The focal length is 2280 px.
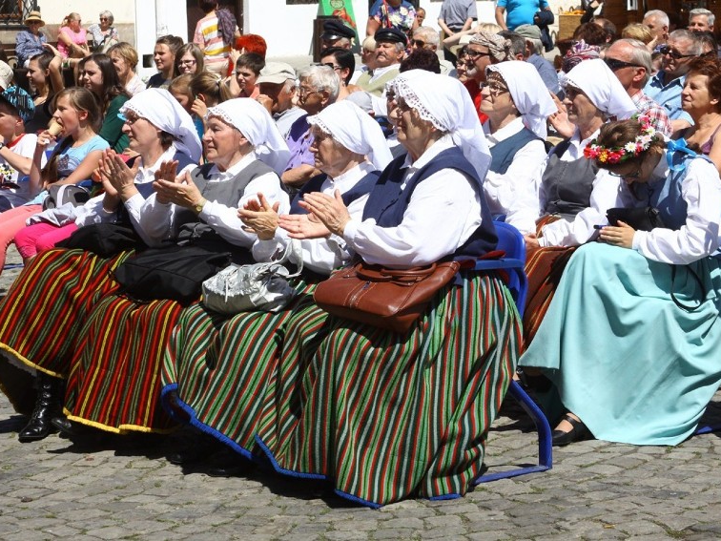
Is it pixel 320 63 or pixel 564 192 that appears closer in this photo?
pixel 564 192

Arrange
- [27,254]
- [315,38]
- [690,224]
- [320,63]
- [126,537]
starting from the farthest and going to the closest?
[315,38] → [320,63] → [27,254] → [690,224] → [126,537]

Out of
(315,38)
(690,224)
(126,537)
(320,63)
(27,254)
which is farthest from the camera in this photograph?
(315,38)

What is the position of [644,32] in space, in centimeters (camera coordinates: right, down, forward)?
(219, -184, 1759)

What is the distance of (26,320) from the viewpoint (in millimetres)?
10678

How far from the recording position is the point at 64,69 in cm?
2495

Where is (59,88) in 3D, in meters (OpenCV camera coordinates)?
(-2.56, -1.55, 19.37)

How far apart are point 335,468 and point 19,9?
30.0 m

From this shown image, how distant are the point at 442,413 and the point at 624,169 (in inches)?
74.5

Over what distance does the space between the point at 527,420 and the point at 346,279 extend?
2.24 metres

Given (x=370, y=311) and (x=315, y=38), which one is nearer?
(x=370, y=311)

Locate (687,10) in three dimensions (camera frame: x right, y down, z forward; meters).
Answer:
(3.94, -3.14, 27.42)

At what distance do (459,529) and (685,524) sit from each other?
0.79 meters

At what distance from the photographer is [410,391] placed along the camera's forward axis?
8439 millimetres

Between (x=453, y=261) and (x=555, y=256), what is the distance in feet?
6.30

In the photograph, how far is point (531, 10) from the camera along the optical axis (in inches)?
1014

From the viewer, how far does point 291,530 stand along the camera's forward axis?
8.07 m

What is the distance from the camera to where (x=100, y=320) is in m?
10.2

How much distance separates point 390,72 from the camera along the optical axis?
1700cm

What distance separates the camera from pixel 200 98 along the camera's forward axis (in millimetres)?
15746

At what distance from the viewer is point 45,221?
504 inches

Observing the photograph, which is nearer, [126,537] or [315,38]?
[126,537]

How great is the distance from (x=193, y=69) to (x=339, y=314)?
10768 mm
